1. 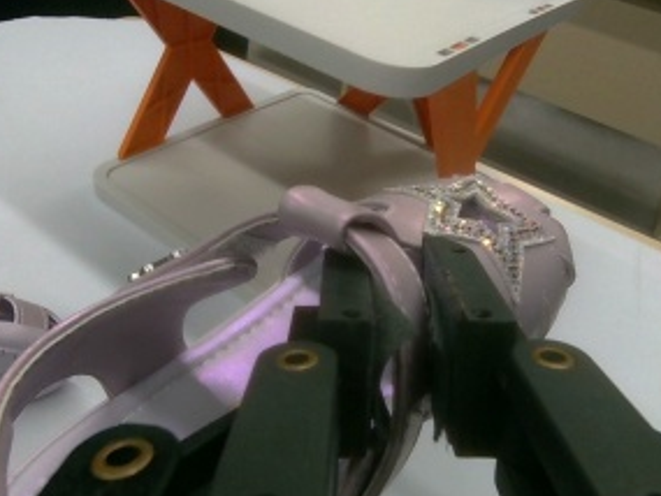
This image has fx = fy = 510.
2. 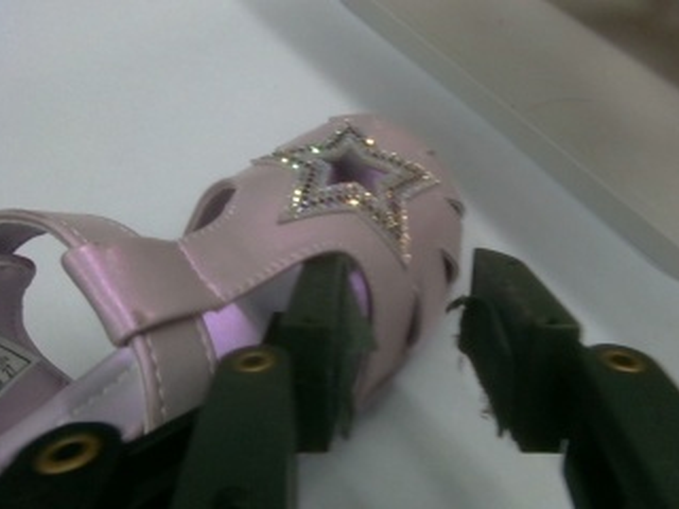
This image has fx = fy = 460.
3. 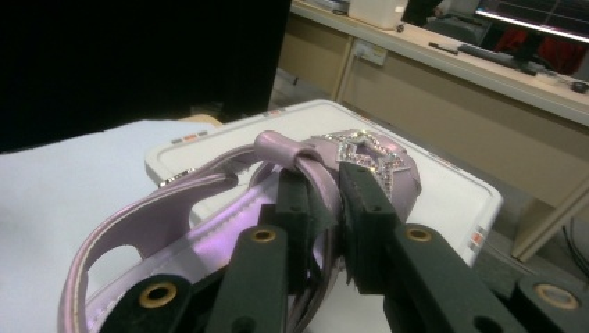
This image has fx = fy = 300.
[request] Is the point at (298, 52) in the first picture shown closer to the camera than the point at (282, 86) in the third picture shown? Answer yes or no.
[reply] yes
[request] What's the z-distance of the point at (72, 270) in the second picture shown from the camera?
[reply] approx. 0.08 m
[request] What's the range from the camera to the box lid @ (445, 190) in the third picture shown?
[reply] approx. 0.29 m
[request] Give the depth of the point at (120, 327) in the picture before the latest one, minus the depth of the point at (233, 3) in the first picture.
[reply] -0.13 m
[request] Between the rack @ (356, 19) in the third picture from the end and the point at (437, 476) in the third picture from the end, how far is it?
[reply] approx. 0.22 m
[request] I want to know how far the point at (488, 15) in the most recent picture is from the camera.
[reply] approx. 1.45 m
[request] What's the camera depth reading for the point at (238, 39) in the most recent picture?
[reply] approx. 1.33 m
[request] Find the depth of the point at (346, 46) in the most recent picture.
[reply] approx. 1.54 m
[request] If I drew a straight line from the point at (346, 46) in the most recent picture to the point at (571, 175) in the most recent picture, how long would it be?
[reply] approx. 1.11 m
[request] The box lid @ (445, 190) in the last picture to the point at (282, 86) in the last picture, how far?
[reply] approx. 2.40 m
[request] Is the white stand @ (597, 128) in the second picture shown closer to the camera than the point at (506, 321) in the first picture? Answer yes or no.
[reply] no
